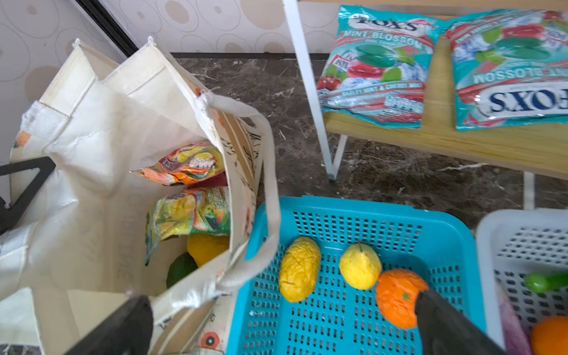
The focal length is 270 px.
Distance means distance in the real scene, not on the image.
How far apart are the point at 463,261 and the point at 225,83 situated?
551 millimetres

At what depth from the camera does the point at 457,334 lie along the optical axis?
76 mm

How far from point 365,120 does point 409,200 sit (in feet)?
0.61

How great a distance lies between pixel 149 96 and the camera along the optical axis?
0.33 metres

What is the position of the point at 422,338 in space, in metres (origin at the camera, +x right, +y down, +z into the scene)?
(0.046, 0.050, 0.095)

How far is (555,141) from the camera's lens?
270mm

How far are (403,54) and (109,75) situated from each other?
348 mm

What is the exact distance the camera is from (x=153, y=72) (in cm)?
29.9

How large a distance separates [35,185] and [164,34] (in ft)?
1.72

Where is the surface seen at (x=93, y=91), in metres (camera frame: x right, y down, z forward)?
(-0.230, -0.098, 0.319)

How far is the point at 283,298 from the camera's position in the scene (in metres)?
0.43

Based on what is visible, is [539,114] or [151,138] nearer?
[539,114]

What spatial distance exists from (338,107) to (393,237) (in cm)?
18.2

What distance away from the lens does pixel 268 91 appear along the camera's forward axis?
592 millimetres

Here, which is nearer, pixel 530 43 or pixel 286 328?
pixel 530 43

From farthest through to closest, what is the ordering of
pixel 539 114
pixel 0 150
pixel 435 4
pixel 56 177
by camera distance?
pixel 0 150 > pixel 56 177 > pixel 539 114 > pixel 435 4

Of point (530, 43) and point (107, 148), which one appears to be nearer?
point (530, 43)

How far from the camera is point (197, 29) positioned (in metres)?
0.65

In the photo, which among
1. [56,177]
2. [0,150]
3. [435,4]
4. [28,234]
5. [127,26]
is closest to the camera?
[435,4]

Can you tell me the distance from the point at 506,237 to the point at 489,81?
0.17 meters

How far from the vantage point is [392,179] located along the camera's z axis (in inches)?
18.04

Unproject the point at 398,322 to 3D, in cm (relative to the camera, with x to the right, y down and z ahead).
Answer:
(14.1, 16.4, 34.8)

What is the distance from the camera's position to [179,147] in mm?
420
